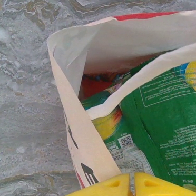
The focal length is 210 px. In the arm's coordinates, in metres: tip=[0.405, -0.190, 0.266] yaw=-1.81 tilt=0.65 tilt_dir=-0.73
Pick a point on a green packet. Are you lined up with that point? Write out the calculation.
Green packet: pixel (177, 121)
Spot straight below the gripper: (77, 146)
Offset right in the image ≈ 0.050 m
Offset up in the image ≈ 0.030 m
Image right, in the arm's axes = (cos(yaw), sin(yaw)) = (cos(-1.81), sin(-1.81)) = (-0.237, -0.972)
Image up, in the arm's axes = (-sin(yaw), cos(yaw)) = (0.972, -0.237)
Move = offset right · image right + offset up · image up = 0.050 · (-0.237, -0.972) + 0.030 · (0.972, -0.237) = (0.017, -0.056) m
Goal = tip + move = (0.405, -0.190) + (0.017, -0.056) = (0.422, -0.246) m
Distance to move = √(0.017² + (-0.056)²) = 0.059 m
Lined up (within 0.02 m)? 0.059 ≥ 0.02, so no
